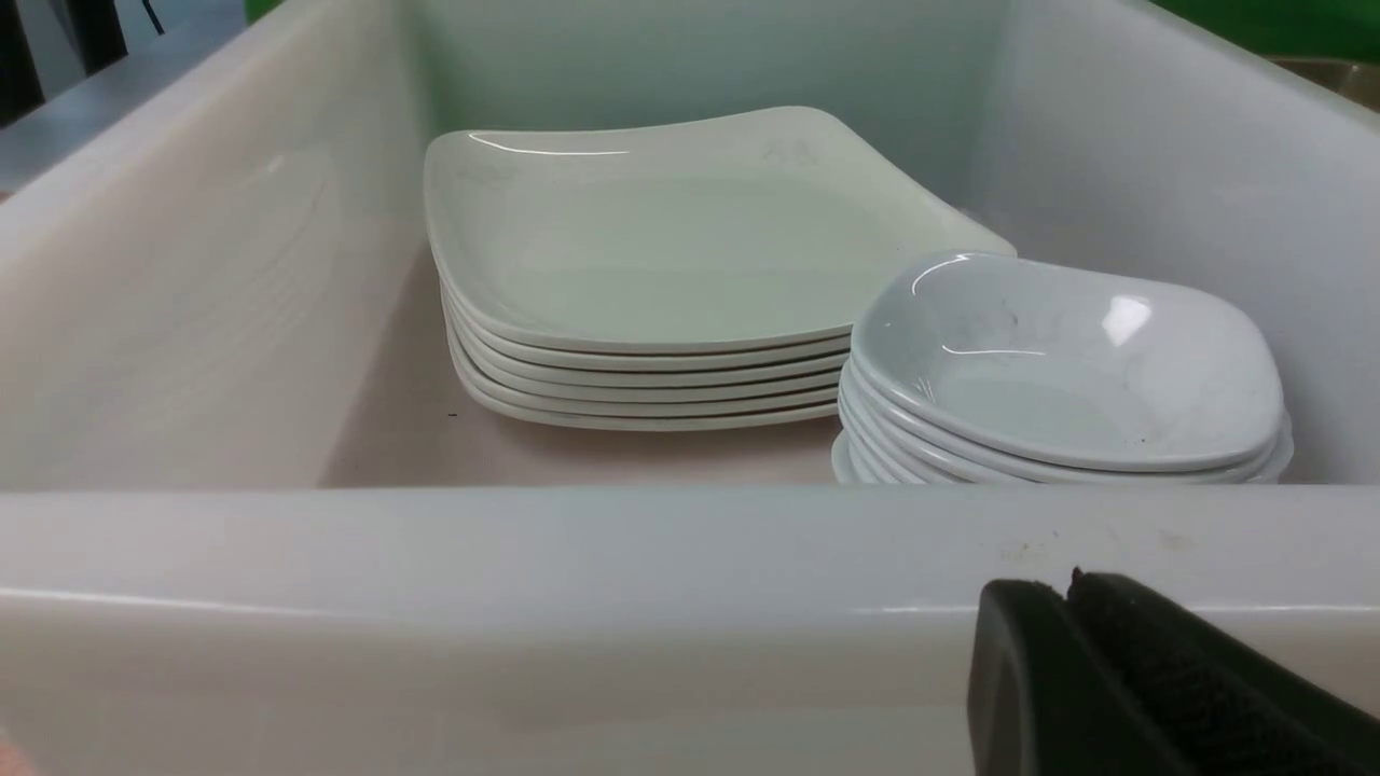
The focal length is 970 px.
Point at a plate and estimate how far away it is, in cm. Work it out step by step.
Location: (712, 235)
Edges: (434, 253), (961, 214)
Span in pixels = sqrt((961 - 434)^2 + (253 - 214)^2) = 528 px
Real span: about 23.5 cm
Depth = focal length * real span / span in pixels = 970 * 23.5 / 528 = 43.2 cm
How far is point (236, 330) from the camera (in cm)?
31.0
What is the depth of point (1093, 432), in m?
0.301
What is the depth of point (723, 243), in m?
0.466
